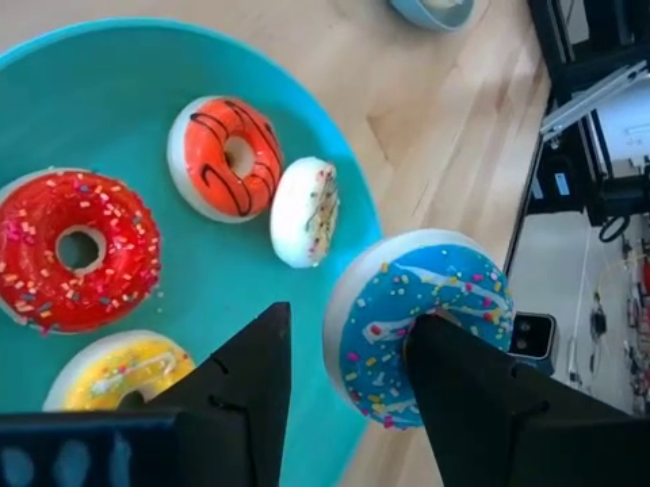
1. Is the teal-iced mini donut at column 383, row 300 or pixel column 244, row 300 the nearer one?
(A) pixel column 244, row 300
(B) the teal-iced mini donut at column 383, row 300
B
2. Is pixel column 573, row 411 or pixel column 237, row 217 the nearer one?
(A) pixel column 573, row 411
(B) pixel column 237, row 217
A
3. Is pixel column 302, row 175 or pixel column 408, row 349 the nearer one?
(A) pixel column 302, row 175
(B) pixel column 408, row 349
B
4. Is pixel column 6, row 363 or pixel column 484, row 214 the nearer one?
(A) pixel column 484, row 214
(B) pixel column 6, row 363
B
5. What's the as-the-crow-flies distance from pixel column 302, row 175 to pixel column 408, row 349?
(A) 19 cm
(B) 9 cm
B
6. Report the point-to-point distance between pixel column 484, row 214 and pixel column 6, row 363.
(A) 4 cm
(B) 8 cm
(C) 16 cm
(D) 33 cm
D
